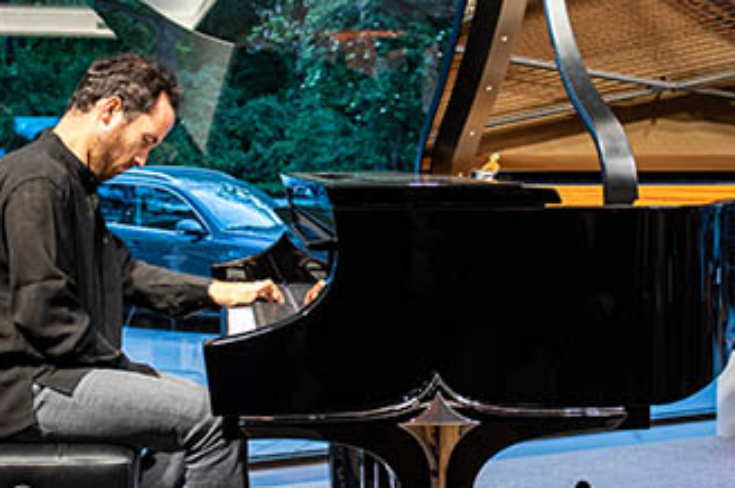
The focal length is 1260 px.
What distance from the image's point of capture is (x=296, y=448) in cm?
488

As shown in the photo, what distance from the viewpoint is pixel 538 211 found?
2.26 meters

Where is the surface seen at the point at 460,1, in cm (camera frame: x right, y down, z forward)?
(22, -58, 300)

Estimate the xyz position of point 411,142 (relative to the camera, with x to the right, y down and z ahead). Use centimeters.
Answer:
(17, -40, 491)

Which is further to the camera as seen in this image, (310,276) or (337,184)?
(310,276)

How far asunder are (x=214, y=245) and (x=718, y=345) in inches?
99.8

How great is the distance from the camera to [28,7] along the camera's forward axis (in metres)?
4.35

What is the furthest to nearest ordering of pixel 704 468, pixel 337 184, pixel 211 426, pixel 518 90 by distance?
1. pixel 704 468
2. pixel 518 90
3. pixel 211 426
4. pixel 337 184

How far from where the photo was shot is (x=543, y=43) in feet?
10.6

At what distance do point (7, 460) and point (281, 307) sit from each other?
2.42ft

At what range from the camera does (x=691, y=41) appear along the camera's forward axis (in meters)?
3.44

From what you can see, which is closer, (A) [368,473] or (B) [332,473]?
(A) [368,473]

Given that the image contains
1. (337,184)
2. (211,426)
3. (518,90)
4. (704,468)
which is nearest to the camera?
(337,184)

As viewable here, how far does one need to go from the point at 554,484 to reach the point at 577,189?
4.71 feet

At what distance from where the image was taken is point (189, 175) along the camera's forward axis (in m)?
4.59

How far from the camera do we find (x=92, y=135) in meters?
2.93

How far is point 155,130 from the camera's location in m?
2.99

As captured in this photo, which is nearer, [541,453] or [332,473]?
[332,473]

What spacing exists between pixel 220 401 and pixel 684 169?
186cm

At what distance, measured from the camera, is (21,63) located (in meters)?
4.35

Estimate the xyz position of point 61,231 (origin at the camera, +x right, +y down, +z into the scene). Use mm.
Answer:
(-655, -28, 2760)

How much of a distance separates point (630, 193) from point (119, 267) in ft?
4.63

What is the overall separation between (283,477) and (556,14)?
244cm
